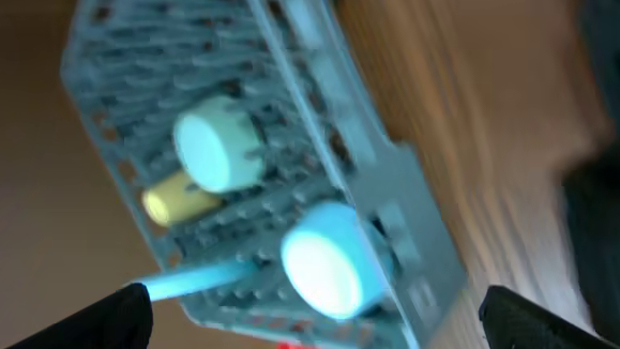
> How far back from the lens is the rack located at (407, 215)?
Looks like 30.3 centimeters.
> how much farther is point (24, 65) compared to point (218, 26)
Around 21.3 centimeters deeper.
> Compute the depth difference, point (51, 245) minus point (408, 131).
Roughly 27.5 centimeters farther from the camera.
